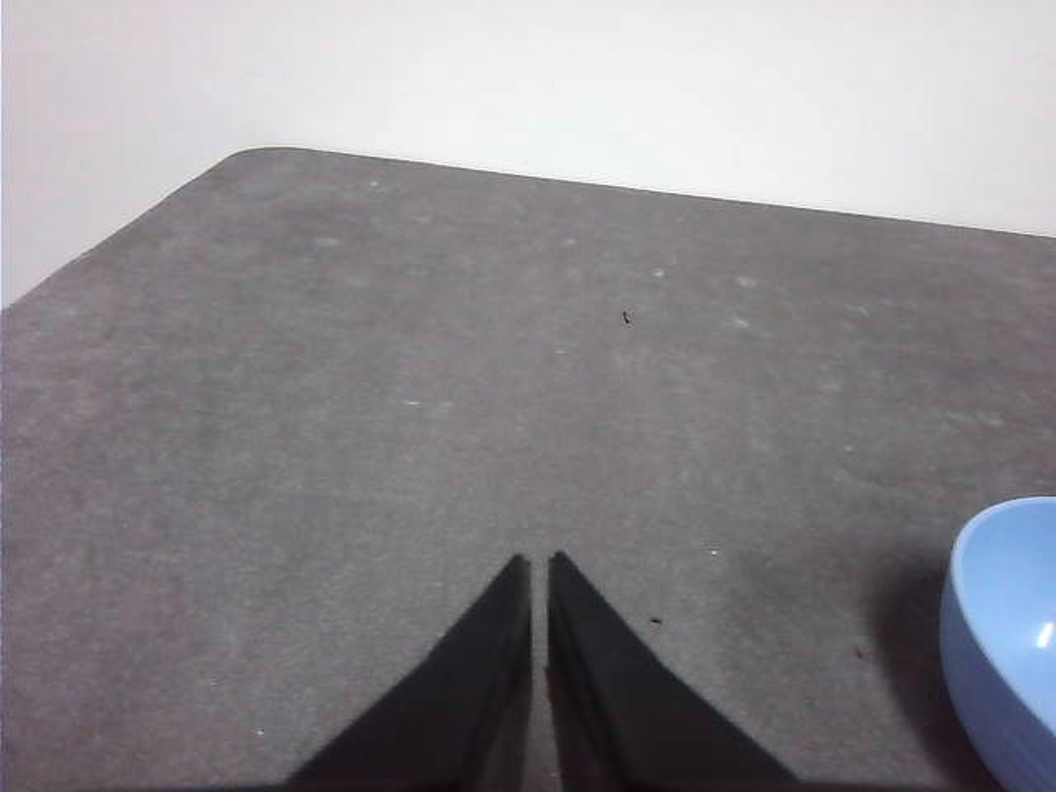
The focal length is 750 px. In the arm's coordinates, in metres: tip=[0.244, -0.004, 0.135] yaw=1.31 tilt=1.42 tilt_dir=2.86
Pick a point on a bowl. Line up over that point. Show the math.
Bowl: at (999, 598)
Spot straight below the gripper: below the image
Error right in the image ~ 0.166 m
Error up in the image ~ 0.099 m
Image right, in the arm's axes = (cos(yaw), sin(yaw)) = (cos(1.31), sin(1.31)) = (0.258, 0.966)
Image up, in the arm's axes = (-sin(yaw), cos(yaw)) = (-0.966, 0.258)
Move = error right * image right + error up * image up = 0.166 * (0.258, 0.966) + 0.099 * (-0.966, 0.258) = (-0.053, 0.186) m
New position = tip + move = (0.244, -0.004) + (-0.053, 0.186) = (0.191, 0.182) m
Length of the move = sqrt((-0.053)**2 + 0.186**2) = 0.193 m
Already lined up (within 0.02 m)? 0.193 >= 0.02, so no
